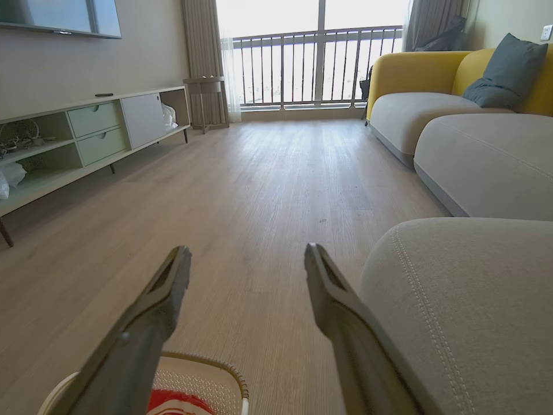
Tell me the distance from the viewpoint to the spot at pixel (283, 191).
1.48 m.
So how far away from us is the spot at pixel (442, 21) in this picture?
2.85 m.
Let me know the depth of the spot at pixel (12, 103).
1.29 m.
